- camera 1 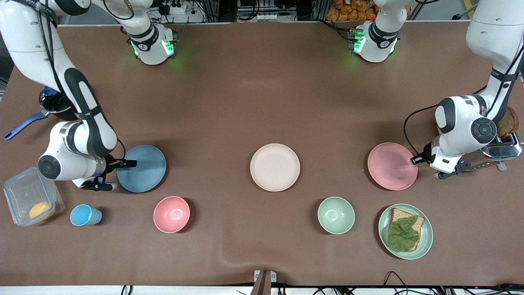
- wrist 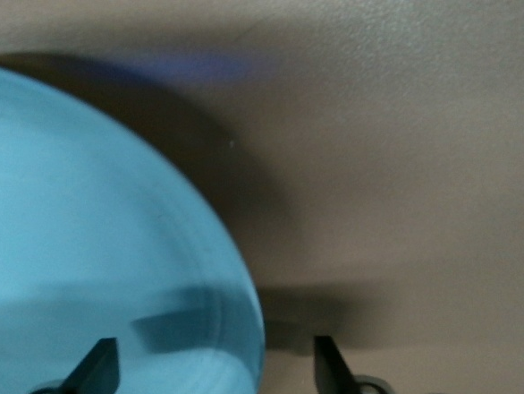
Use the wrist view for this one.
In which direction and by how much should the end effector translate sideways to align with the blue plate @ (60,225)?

2 in to the left

